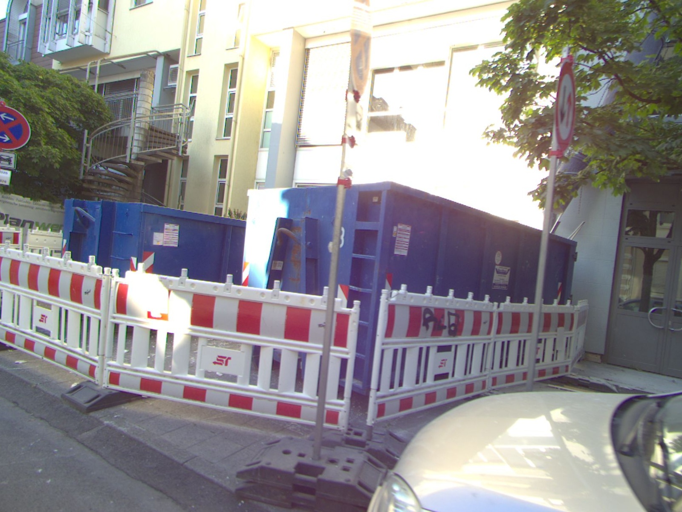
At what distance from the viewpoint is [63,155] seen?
11.1 meters

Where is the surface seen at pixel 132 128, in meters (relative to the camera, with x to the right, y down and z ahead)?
(-5.33, -3.14, 11.19)

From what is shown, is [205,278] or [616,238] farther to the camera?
[616,238]

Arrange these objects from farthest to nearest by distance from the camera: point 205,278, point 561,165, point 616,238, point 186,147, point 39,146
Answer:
point 186,147 → point 39,146 → point 616,238 → point 205,278 → point 561,165

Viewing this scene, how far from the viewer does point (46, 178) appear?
13.7 m

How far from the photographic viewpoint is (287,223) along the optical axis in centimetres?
475

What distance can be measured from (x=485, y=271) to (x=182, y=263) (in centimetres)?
407

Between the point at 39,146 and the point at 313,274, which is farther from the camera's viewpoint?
the point at 39,146

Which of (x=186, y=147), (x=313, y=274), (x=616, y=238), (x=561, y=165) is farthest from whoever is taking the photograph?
(x=186, y=147)

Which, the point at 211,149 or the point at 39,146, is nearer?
the point at 39,146

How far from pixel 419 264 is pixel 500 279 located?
1849 millimetres

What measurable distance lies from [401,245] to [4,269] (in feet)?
13.7

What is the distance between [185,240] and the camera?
5957mm

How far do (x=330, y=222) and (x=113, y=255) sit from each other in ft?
10.7

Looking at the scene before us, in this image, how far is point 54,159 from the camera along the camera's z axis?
10.7 m

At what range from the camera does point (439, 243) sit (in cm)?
448

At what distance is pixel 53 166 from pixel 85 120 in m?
3.13

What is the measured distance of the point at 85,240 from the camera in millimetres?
6390

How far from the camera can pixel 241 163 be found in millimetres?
13597

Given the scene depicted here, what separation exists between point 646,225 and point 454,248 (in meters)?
10.2

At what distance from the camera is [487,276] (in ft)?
17.1

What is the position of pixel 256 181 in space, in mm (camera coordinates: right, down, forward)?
(-2761, -2332, 14070)

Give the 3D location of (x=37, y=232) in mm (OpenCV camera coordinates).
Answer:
(-7244, -532, 10490)
